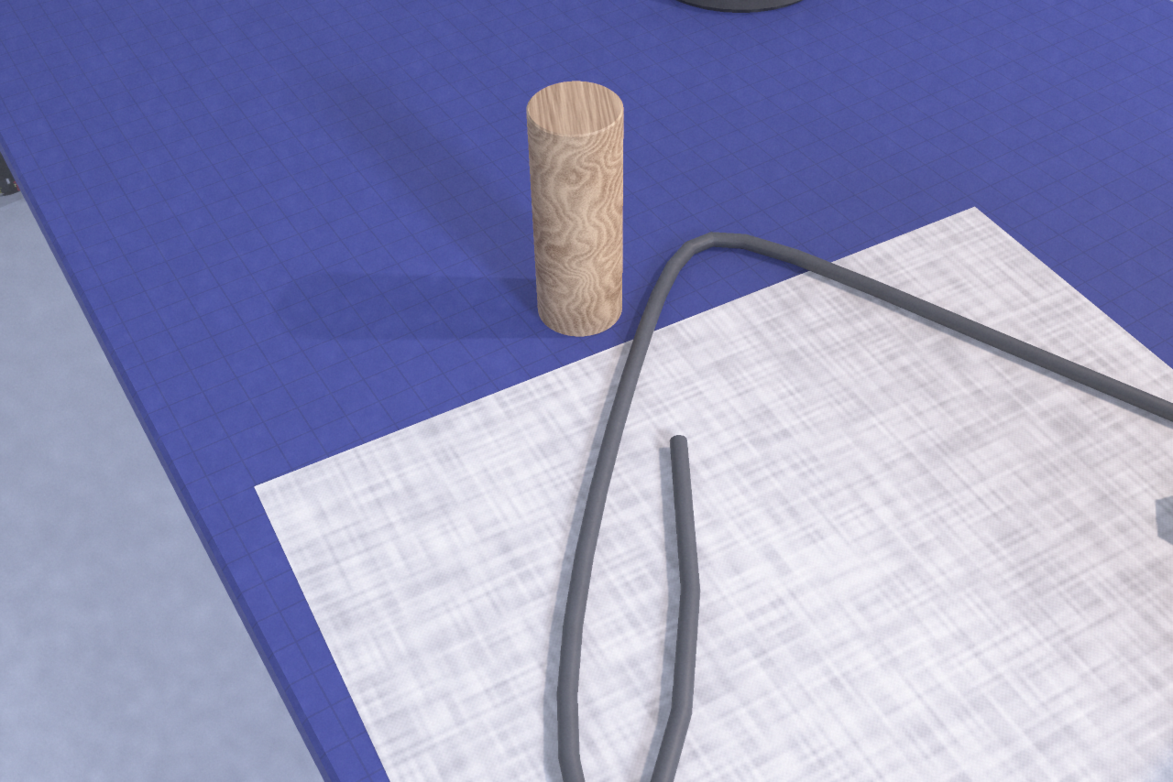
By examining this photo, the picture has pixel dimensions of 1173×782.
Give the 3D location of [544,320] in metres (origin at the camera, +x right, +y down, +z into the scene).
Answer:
(-0.016, -0.027, 0.477)

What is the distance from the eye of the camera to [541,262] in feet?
1.499

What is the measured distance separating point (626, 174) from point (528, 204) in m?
0.046

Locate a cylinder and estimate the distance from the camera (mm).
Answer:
(576, 205), 430 mm

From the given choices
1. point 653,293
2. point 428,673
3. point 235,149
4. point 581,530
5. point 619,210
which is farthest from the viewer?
point 235,149

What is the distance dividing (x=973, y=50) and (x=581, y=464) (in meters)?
0.316

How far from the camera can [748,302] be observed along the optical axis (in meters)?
0.486

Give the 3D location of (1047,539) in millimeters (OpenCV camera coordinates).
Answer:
(147, 47, 406)

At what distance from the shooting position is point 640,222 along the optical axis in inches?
20.49

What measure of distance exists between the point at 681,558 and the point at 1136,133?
12.31 inches

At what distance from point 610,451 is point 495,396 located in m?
0.052

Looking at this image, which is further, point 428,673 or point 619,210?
point 619,210

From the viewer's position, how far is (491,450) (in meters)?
0.436

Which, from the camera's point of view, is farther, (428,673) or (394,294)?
(394,294)

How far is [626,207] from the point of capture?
528 mm

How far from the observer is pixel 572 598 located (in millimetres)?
387

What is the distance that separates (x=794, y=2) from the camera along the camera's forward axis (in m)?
0.633

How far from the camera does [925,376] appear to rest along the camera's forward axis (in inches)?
17.99
